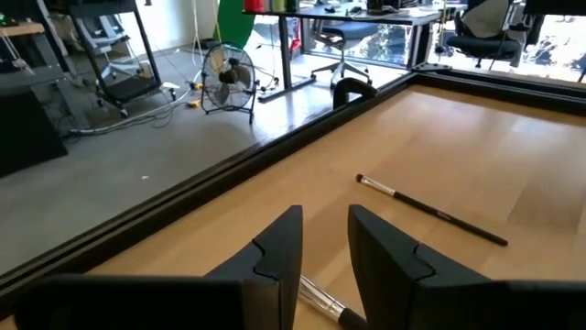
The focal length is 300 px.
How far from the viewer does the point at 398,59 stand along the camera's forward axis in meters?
3.155

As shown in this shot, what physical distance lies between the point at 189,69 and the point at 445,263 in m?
4.014

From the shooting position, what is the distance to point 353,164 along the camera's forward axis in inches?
14.49

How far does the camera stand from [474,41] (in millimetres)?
2379

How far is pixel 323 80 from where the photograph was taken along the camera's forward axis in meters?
3.247

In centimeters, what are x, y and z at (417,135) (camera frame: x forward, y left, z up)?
(41.9, -17.2, 4.7)

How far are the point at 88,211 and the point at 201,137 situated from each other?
3.039 feet

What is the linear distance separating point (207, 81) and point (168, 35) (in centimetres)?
184.8

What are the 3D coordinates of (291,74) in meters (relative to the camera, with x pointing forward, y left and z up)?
(3.376, 0.048, 1.063)

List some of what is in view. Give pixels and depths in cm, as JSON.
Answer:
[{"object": "brush", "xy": [322, 301], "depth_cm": 21.5}]

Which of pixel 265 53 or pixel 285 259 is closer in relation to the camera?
pixel 285 259

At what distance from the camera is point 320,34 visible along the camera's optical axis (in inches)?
117.33

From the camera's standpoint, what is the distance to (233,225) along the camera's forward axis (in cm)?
29.5

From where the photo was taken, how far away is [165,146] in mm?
2244

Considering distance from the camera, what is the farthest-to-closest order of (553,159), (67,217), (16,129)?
1. (16,129)
2. (67,217)
3. (553,159)

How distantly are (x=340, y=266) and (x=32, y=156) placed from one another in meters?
2.660

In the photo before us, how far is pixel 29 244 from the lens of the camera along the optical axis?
1.472 metres

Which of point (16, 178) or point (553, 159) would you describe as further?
point (16, 178)
